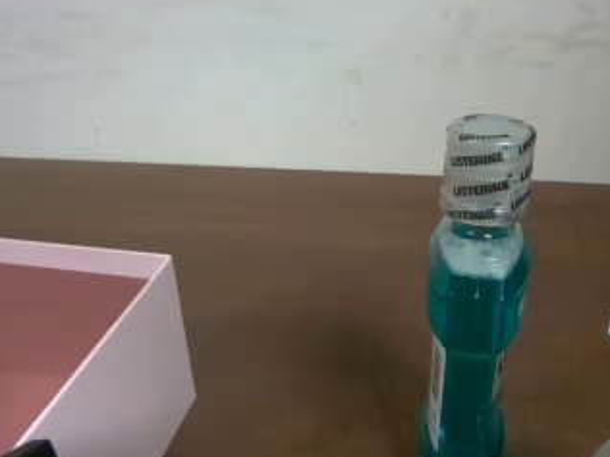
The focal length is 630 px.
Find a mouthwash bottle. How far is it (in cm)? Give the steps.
Pixel: (479, 344)
Opposite edges: (430, 316), (520, 322)
Apparent size = sqrt((520 - 430)^2 + (322 - 316)^2) = 90 px
Actual size: about 3.3 cm
Distance = focal length * actual size / apparent size = 630 * 3.3 / 90 = 23.1 cm
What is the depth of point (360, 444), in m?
0.322
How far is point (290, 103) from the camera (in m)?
0.599
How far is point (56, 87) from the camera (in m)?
0.618
